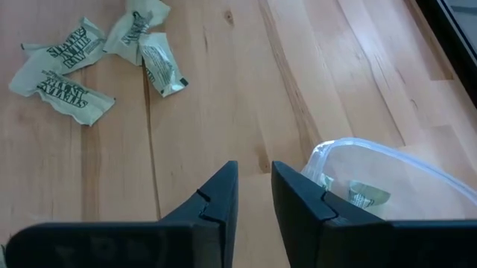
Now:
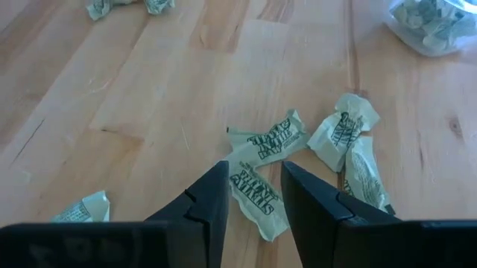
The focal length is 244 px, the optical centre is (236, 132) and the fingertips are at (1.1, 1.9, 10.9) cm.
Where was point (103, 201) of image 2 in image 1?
out of view
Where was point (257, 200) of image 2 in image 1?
[70, 99]
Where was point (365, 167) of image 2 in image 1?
[158, 55]
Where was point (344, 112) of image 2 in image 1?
[134, 11]
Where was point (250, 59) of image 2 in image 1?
out of view
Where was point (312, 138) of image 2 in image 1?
[107, 42]
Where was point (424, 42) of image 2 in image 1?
out of view
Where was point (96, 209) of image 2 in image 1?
out of view
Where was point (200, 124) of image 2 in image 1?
out of view
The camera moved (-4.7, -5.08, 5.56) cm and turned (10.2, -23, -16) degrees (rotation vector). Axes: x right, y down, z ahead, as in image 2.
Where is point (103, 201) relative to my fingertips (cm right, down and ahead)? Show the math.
Match in image 1: out of view, so can't triangulate
Depth by eye: about 14.0 cm
Right of the camera: about -7.8 cm
Down from the camera: about 4.0 cm
Offset = (right, down, depth) - fingertips = (-7.8, 4.0, 14.0) - (1.1, 1.9, 10.9) = (-8.9, 2.1, 3.1) cm
Between the fingers? no
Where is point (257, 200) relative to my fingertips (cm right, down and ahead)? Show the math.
Match in image 1: (70, 99)
Lens distortion: small
Corrected for the turn = (70, 99) rotated by (-10.2, 23, 16) degrees = (195, 120)
Disparity in y = 120 - 200 = -80 px
Pixels from centre = 120 - 132 = -12 px
Depth = (focal length * move down - pixels from centre * move ahead) / disparity = (244 * (-5.08) - (-12) * 5.56) / (-80) = (-1239.52 - (-66.72)) / (-80) = -1172.8 / (-80) = 14.7 cm
Right of the camera = (x - centre x) * depth / focal length = (257 - 236) * 14.7 / 244 = 1.3 cm
Down from the camera = (y - centre y) * depth / focal length = (200 - 132) * 14.7 / 244 = 4.1 cm
Offset = (right, down, depth) - fingertips = (1.3, 4.1, 14.7) - (1.1, 1.9, 10.9) = (0.2, 2.2, 3.8) cm
Between the fingers? no
